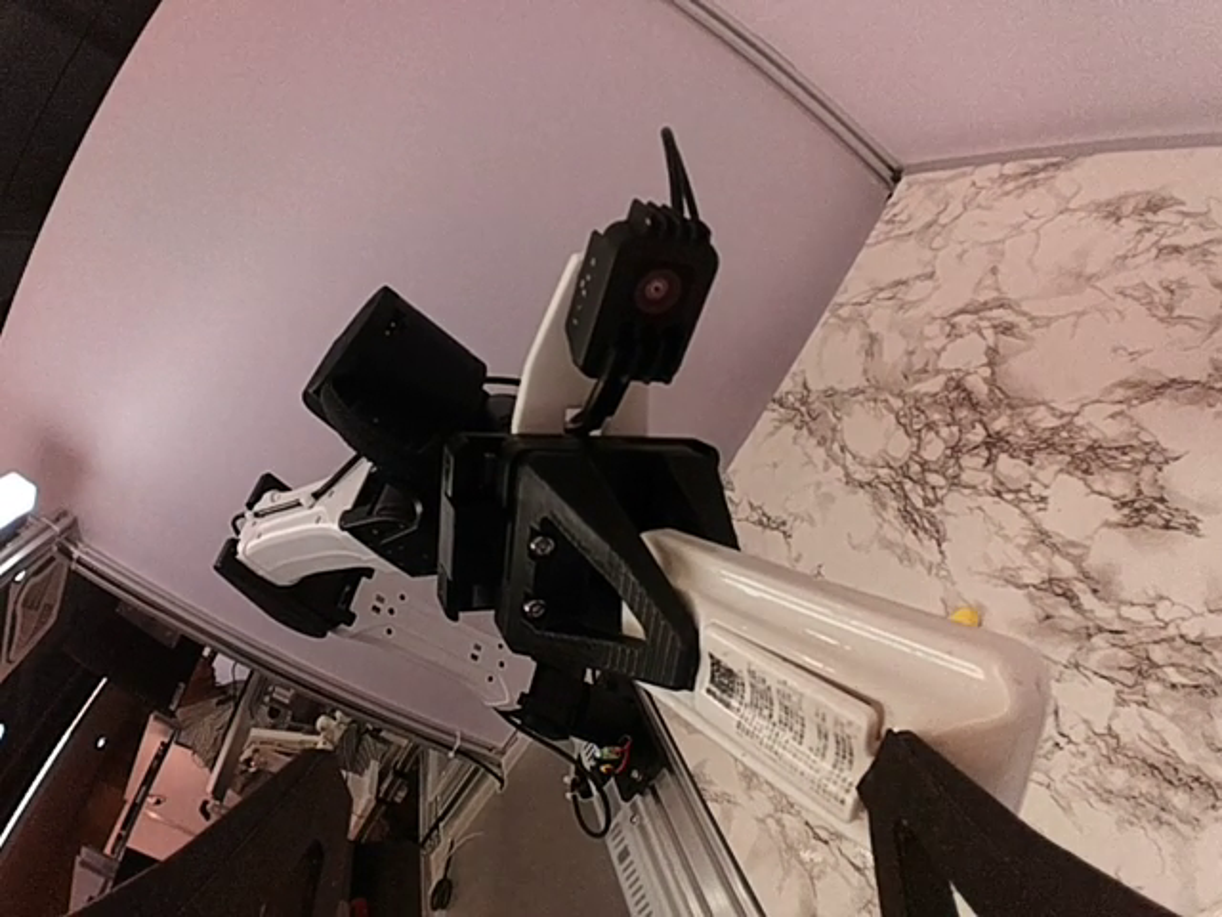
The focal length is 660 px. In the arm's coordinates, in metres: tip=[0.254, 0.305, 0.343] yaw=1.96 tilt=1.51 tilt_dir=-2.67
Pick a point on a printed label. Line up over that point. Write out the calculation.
Printed label: at (787, 717)
Spot straight below the gripper: (1143, 885)
Offset right in the picture ≈ 0.010 m (measured parallel to the ground, though from here the point appears left of the landing spot)
Offset up in the picture ≈ 0.020 m
Picture right, in the arm's axes = (cos(yaw), sin(yaw)) = (cos(1.96), sin(1.96)) = (-0.379, 0.925)
Picture up, in the arm's axes = (-sin(yaw), cos(yaw)) = (-0.925, -0.379)
Move = offset right × picture right + offset up × picture up = 0.010 × (-0.379, 0.925) + 0.020 × (-0.925, -0.379) = (-0.022, 0.002) m
Target = tip + move = (0.254, 0.305) + (-0.022, 0.002) = (0.232, 0.307) m
Distance to move = √((-0.022)² + 0.002²) = 0.022 m
Lined up before the move (within 0.02 m)? 0.022 ≥ 0.02, so no
